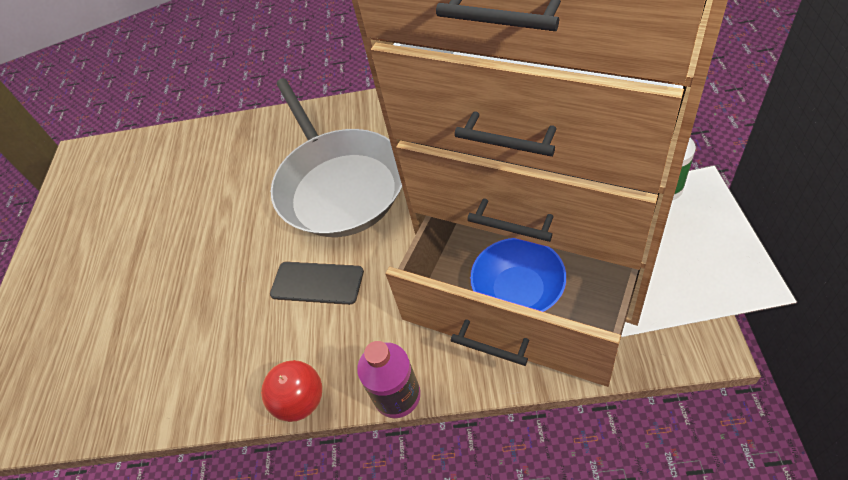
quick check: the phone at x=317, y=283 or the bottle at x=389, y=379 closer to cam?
bottle
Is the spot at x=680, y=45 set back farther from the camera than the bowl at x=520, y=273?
no
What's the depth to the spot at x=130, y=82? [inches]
106.4
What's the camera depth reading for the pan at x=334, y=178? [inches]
43.8
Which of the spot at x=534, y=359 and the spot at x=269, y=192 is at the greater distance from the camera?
spot at x=269, y=192
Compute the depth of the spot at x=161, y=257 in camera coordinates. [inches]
42.1
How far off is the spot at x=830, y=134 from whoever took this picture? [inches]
44.9
